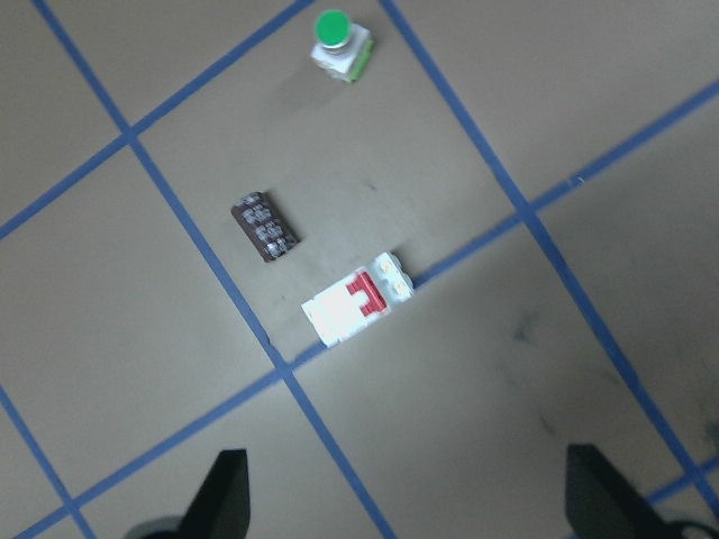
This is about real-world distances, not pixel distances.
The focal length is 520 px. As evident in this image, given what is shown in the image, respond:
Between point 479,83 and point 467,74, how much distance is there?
11mm

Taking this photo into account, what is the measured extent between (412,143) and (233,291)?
0.196 meters

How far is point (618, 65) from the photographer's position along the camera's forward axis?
1.310ft

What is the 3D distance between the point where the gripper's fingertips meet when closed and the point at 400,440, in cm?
29.0

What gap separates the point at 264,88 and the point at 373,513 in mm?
371

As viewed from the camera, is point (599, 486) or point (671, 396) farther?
point (671, 396)

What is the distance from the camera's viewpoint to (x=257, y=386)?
447 millimetres

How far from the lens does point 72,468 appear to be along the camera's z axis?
1.550ft

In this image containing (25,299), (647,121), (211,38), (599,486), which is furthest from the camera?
(25,299)

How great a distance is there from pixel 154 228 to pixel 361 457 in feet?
0.870

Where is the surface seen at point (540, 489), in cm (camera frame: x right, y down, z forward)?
(14.5, 18.1, 42.6)

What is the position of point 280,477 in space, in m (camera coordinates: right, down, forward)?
(-0.073, 0.182, 0.451)

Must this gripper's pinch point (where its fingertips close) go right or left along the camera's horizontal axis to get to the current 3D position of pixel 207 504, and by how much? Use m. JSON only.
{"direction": "left", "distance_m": 0.047}

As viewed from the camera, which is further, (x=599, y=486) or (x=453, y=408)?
(x=453, y=408)

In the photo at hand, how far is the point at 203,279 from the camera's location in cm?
44.8

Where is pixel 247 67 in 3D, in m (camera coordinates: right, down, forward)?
(-0.097, -0.167, 0.432)

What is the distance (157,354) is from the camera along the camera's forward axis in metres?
0.456

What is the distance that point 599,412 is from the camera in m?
0.417

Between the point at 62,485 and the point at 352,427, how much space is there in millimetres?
277

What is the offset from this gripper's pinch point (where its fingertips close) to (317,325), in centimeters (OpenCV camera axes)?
(-4.7, -1.6, 22.9)

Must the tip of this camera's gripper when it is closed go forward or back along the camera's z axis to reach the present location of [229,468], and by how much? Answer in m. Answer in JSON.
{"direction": "back", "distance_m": 0.028}

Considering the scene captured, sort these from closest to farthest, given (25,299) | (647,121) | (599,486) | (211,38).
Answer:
(599,486)
(647,121)
(211,38)
(25,299)

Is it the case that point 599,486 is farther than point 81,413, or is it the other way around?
point 81,413

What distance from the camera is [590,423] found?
0.419 metres

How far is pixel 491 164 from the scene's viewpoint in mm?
414

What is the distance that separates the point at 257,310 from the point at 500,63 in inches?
11.10

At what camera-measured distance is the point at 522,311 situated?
1.374ft
